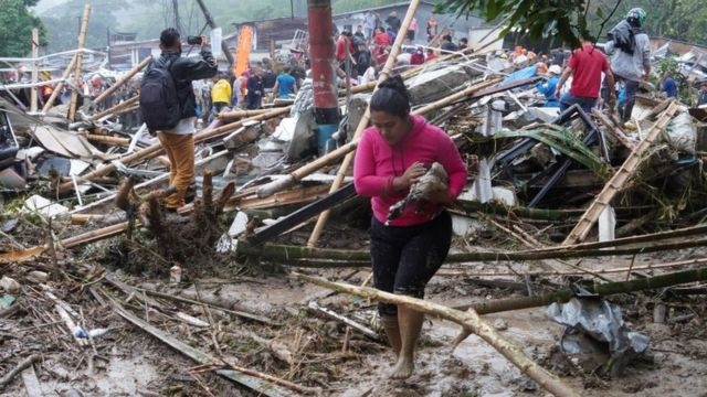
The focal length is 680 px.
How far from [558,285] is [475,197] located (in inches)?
60.9

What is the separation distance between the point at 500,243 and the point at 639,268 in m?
1.42

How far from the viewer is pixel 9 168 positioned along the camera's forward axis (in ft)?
30.0

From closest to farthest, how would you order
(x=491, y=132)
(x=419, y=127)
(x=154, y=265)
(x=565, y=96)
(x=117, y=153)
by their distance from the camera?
(x=419, y=127), (x=154, y=265), (x=491, y=132), (x=565, y=96), (x=117, y=153)

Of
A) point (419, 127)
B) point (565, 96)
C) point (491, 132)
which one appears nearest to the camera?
point (419, 127)

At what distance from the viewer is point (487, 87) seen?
28.4 feet

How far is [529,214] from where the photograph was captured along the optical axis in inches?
253

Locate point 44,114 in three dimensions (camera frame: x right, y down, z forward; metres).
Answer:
(-5.21, -1.43, 11.49)

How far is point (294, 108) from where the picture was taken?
976 centimetres

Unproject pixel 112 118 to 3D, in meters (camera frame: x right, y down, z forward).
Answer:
(-5.10, -1.69, 14.40)

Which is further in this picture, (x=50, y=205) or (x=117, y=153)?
(x=117, y=153)

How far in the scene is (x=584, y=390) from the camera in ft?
12.7

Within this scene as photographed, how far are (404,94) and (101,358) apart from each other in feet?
8.77

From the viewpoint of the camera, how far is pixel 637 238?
448 cm

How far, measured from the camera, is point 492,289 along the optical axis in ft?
18.3

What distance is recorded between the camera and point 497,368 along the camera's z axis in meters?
4.30

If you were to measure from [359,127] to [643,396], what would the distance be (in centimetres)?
432

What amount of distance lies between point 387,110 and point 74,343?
8.91 ft

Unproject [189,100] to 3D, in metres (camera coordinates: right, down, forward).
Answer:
(-1.72, -1.02, 7.13)

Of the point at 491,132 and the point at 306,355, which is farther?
the point at 491,132

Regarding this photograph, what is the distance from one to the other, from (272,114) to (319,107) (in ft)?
5.74

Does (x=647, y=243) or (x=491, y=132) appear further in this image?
(x=491, y=132)

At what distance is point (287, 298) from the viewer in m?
5.71
